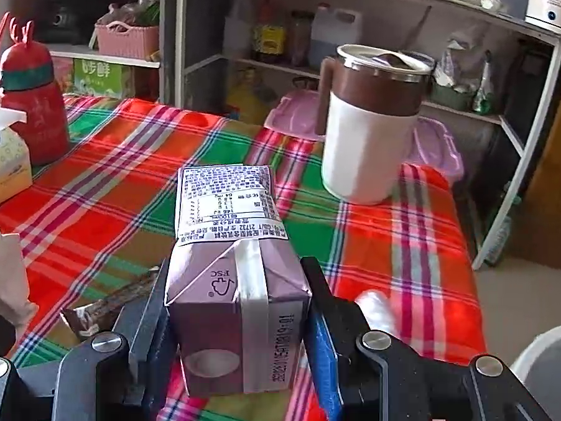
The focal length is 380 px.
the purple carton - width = 3 cm
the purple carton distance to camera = 9 cm
